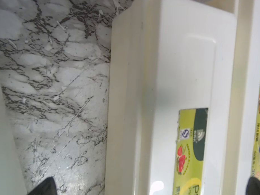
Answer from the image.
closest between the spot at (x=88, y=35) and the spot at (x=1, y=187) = the spot at (x=1, y=187)
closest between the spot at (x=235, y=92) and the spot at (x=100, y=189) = the spot at (x=235, y=92)
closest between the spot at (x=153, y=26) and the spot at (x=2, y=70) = the spot at (x=153, y=26)
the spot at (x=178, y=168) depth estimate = 0.13 m
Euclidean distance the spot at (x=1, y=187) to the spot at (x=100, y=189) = 0.10 m
